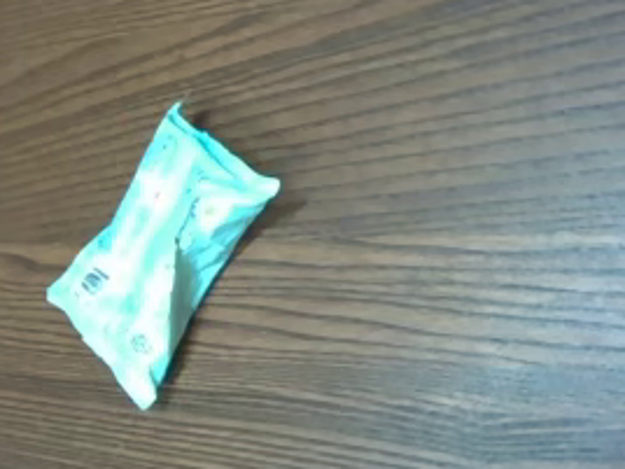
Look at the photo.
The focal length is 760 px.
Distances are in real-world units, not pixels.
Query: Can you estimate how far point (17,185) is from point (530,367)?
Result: 30.0 cm
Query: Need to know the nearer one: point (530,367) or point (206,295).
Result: point (530,367)
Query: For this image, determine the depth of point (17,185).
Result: 43.4 cm
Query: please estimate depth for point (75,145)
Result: 42.2 cm
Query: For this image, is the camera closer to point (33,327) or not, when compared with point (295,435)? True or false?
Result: false
